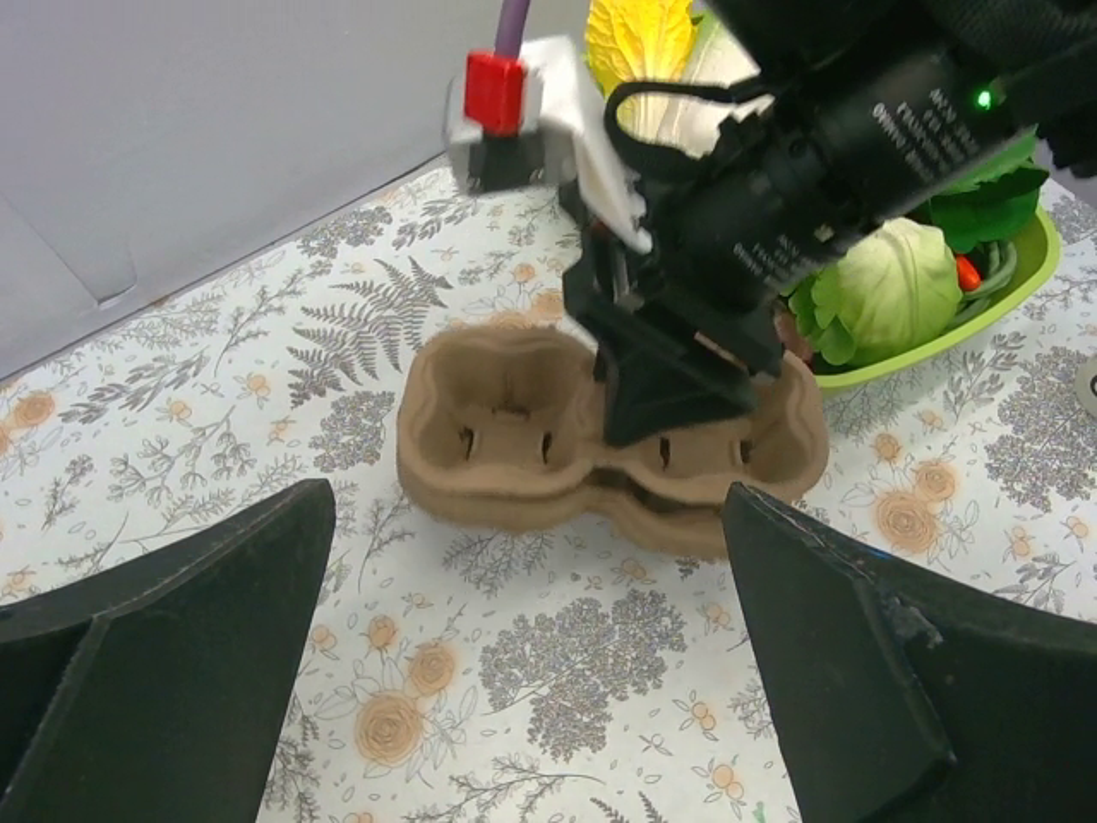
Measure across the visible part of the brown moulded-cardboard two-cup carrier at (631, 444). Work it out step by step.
Actual span ≈ 20.8 cm
Endpoints: (397, 419), (825, 465)
Span in pixels = √((825 - 397)² + (465 - 419)²) = 430 px
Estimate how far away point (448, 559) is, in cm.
44.4
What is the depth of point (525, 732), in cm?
39.8
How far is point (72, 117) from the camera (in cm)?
41.5
